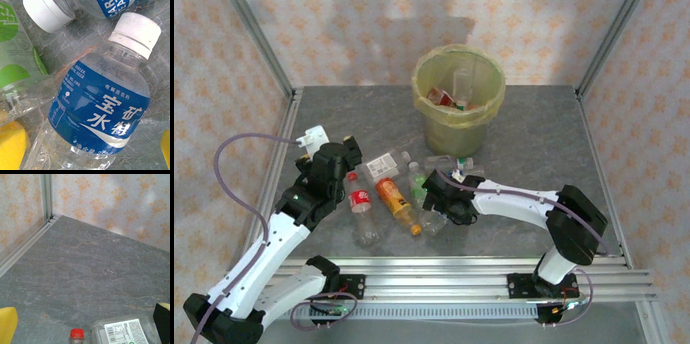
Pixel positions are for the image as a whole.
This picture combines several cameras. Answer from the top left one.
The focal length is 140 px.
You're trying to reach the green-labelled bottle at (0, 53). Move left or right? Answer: Left
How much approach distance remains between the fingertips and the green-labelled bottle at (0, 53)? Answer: 30 mm
